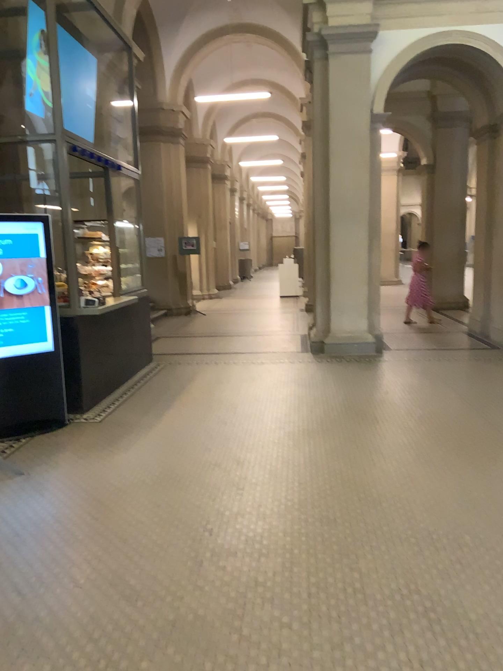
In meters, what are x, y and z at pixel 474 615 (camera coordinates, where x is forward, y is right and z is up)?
(2.24, 0.89, -1.13)

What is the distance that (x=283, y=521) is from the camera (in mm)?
3051

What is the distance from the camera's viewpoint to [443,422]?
4.59m

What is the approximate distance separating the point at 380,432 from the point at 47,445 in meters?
2.62

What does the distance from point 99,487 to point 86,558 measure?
84 cm

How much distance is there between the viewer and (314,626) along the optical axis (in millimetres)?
2201

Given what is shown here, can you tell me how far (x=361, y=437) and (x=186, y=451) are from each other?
1349 millimetres

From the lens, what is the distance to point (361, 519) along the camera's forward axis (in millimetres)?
3053

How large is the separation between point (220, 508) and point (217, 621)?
987mm

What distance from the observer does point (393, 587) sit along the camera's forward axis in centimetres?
244

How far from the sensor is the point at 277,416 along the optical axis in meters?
4.91

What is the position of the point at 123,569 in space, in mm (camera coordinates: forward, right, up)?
(2643, -612, -1112)

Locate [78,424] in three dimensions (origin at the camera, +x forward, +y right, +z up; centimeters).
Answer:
(490, -153, -80)

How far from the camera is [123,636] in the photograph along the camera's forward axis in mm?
2182

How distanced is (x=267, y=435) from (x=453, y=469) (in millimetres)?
1439

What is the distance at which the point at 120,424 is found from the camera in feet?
15.9

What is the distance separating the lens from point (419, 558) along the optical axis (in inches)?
105
